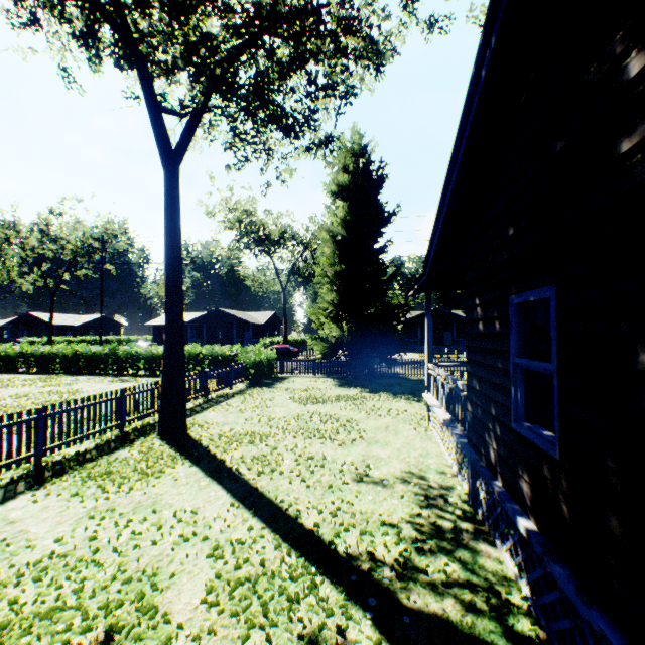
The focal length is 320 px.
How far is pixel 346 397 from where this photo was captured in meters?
14.8

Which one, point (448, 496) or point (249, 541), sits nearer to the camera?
point (249, 541)

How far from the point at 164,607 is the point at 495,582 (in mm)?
3961

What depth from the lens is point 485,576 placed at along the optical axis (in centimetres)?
411

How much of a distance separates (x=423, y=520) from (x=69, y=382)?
2280 cm

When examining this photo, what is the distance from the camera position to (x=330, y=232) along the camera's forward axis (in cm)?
2072

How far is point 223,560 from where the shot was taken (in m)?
4.40

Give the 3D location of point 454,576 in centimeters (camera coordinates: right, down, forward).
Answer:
(167, 324, 411)

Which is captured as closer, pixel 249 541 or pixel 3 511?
pixel 249 541

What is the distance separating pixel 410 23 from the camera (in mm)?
11586

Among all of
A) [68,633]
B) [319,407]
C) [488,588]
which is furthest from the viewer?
[319,407]

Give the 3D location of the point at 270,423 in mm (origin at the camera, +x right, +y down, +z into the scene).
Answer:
(-1764, 3442, 10961)

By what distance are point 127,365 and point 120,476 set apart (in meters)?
20.1

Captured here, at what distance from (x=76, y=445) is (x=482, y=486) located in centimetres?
1007

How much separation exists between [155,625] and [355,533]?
9.08ft

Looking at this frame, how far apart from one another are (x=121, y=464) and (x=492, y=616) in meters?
7.65

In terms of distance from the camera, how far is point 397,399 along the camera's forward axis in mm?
14828

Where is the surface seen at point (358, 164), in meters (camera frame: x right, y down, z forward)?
(2.39, -10.55, 21.56)

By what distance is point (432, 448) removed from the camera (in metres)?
8.58

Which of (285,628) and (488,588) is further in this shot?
(488,588)

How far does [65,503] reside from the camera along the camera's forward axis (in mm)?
5883

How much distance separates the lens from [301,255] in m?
43.3

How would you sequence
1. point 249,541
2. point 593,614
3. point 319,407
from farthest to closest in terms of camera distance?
point 319,407, point 249,541, point 593,614
